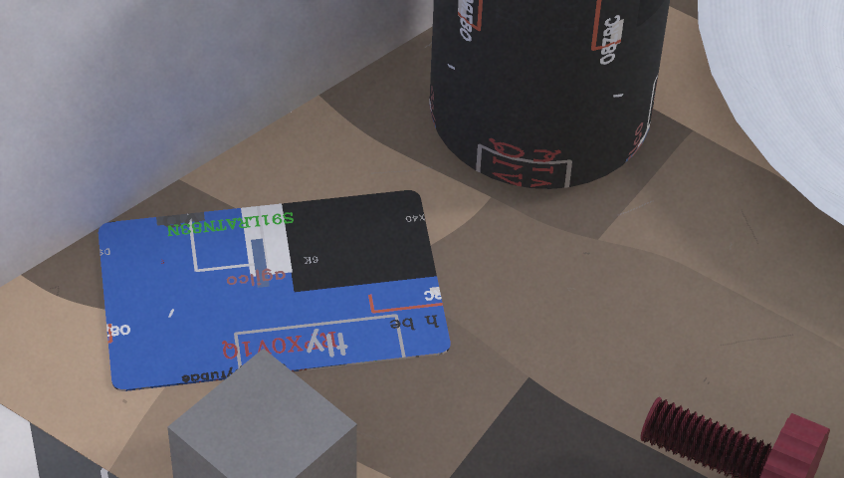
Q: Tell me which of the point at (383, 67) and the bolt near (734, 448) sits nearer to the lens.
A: Closer: the bolt near (734, 448)
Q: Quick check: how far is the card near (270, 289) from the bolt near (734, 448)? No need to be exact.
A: I'd say 0.13 m.
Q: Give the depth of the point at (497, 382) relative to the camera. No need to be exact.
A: I'd estimate 0.57 m.
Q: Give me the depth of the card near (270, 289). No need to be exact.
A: Roughly 0.59 m from the viewpoint.
